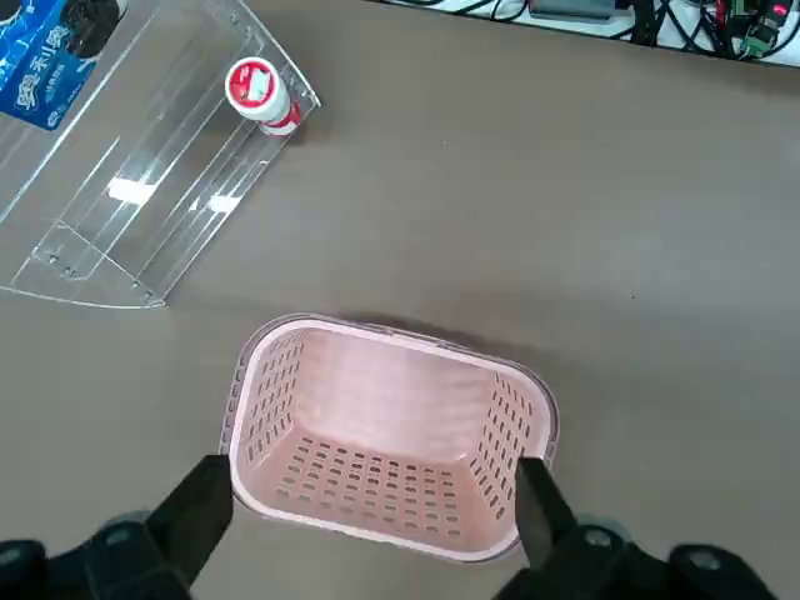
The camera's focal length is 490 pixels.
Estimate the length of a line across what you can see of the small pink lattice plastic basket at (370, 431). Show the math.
Physical size ≈ 19.2 cm
Edge pixels: (365, 538), (412, 334)
Size in the image = √((412 − 365)² + (538 − 334)²) = 209 px
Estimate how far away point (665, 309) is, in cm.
60.7
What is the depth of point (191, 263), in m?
0.601
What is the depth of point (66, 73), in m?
0.362
